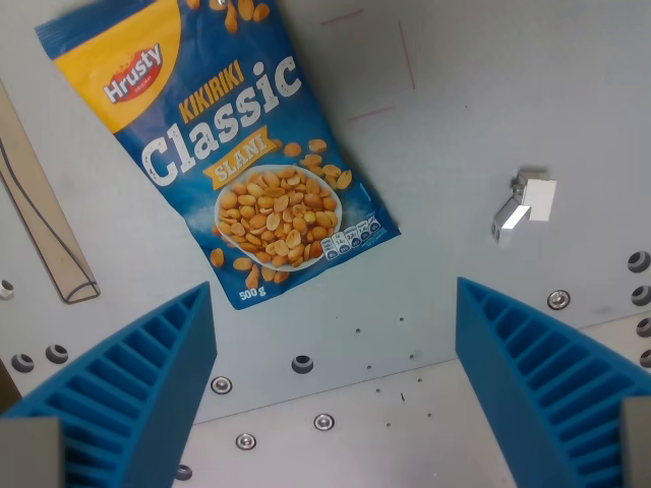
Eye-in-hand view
Operator: is there a small white block here
Write 1 for yes and 0 for no.
Robot: 1
Operator: I need to know: is the grey metal table near 478,112 over 30 inches from the camera? Write 1 for yes and 0 for no. (Use "null" if it's out of view.)
Robot: 0
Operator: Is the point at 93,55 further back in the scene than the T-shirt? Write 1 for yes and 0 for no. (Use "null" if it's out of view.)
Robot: null
